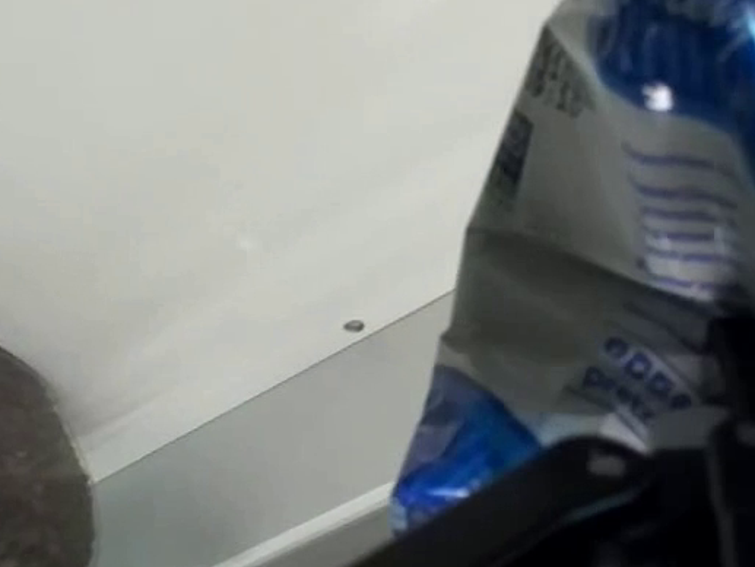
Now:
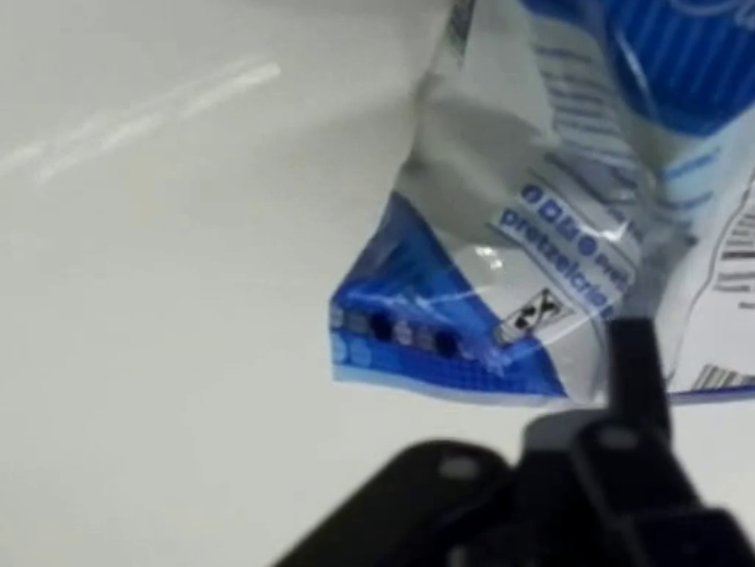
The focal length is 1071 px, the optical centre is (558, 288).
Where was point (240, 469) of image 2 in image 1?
[140, 119]
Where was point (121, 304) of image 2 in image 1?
[26, 15]
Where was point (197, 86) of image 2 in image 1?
out of view
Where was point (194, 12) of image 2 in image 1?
out of view
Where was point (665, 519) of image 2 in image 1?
on the gripper
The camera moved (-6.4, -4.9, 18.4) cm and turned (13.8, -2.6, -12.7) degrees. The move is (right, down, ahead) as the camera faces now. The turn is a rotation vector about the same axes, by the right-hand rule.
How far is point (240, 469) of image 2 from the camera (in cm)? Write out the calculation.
In image 1: (140, 119)
Lens distortion: small
Corrected for the turn = (140, 119) rotated by (-13.8, 2.6, 12.7) degrees = (219, 298)
Disparity in y = 298 - 469 = -171 px
Pixels from centre = 298 - 288 = 10 px
Depth = (focal length × move down - pixels from centre × move ahead) / disparity = (1071 × (-4.9) - 10 × 18.4) / (-171) = (-5247.9 - 184) / (-171) = -5431.9 / (-171) = 31.8 cm
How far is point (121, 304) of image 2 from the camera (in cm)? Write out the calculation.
In image 1: (26, 15)
Lens distortion: small
Corrected for the turn = (26, 15) rotated by (-13.8, 2.6, 12.7) degrees = (146, 182)
Disparity in y = 182 - 304 = -122 px
Pixels from centre = 182 - 288 = -106 px
Depth = (focal length × move down - pixels from centre × move ahead) / disparity = (1071 × (-4.9) - (-106) × 18.4) / (-122) = (-5247.9 - (-1950.4)) / (-122) = -3297.5 / (-122) = 27.0 cm
